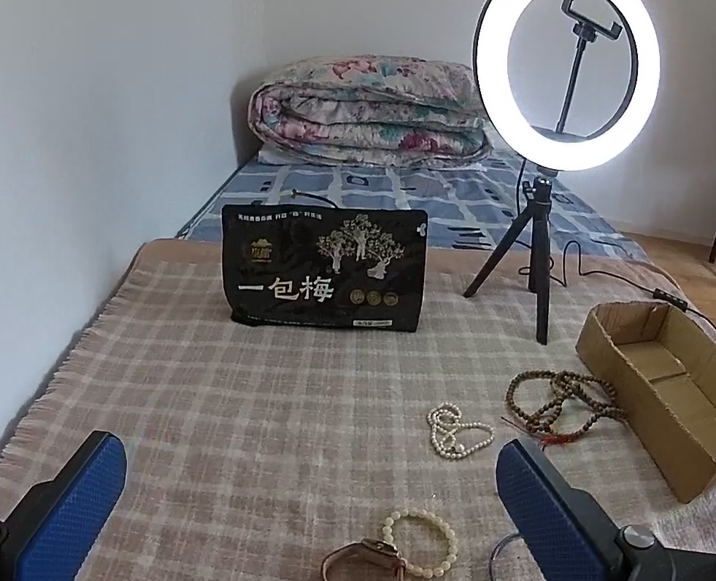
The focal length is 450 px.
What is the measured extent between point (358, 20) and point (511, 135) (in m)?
1.332

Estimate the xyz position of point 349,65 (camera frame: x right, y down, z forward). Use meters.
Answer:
(-0.009, -0.637, 1.164)

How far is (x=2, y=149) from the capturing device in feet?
1.075

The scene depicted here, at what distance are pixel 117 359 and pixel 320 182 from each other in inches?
30.60

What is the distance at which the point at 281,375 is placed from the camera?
46.2cm

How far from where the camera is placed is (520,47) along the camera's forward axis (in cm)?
153.0

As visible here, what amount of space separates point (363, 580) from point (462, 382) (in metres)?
0.246

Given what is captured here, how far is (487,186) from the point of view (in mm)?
1193

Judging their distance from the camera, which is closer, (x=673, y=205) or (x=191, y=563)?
(x=191, y=563)

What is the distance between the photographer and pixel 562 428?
410 millimetres

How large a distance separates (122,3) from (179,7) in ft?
0.812

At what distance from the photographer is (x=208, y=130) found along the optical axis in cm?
99.5

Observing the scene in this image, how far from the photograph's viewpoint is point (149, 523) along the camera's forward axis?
0.292 metres

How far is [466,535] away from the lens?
308mm

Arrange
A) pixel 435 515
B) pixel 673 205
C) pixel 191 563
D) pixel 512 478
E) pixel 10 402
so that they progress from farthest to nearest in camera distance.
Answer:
pixel 673 205 > pixel 10 402 > pixel 435 515 > pixel 191 563 > pixel 512 478

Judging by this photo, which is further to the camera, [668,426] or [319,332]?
[319,332]

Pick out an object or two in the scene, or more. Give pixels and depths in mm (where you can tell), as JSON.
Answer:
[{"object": "cream bead bracelet", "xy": [422, 541]}, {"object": "pink plaid blanket", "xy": [233, 434], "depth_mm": 385}, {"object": "folded quilt", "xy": [364, 109], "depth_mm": 1218}, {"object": "black snack bag", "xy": [324, 281], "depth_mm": 526}]

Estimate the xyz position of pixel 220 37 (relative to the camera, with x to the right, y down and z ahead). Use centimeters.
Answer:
(-33.6, -66.0, 99.0)
